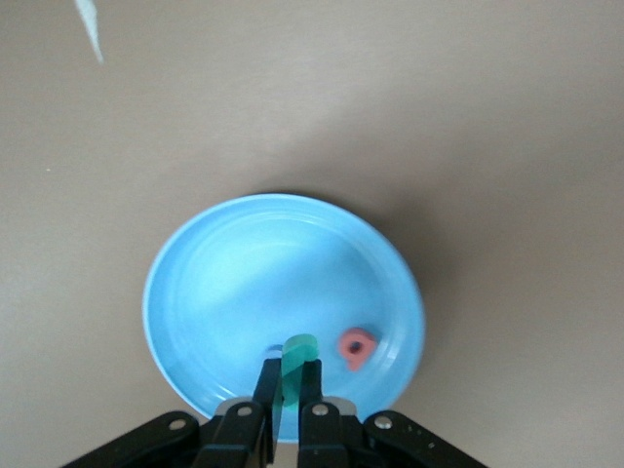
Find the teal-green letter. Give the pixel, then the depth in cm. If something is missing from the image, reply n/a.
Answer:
(296, 356), 15.4 centimetres
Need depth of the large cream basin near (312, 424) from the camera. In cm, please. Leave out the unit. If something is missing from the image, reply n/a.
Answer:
n/a
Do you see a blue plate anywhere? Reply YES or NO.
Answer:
YES
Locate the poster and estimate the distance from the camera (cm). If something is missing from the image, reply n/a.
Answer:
n/a
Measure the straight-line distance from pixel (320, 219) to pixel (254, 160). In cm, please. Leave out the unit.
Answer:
6.1
